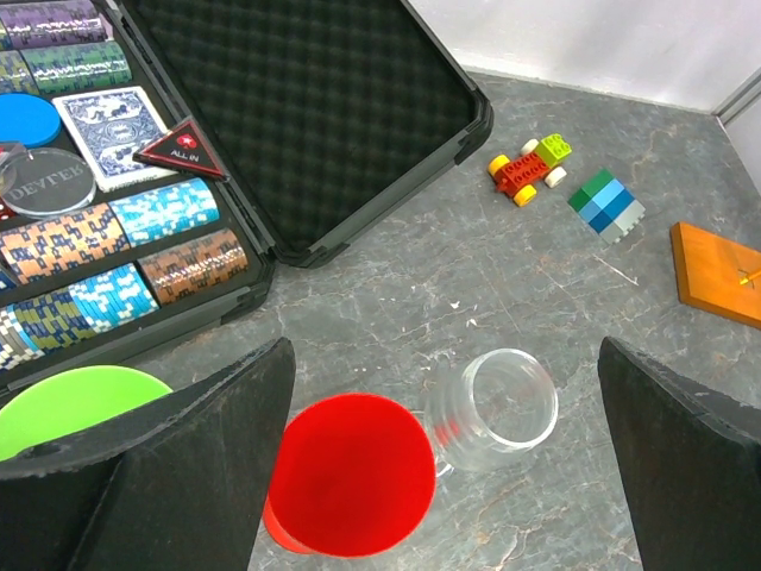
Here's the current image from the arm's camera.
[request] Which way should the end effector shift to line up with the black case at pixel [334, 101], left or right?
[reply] Left.
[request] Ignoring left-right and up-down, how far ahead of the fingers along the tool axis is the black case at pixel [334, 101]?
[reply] 321 millimetres.
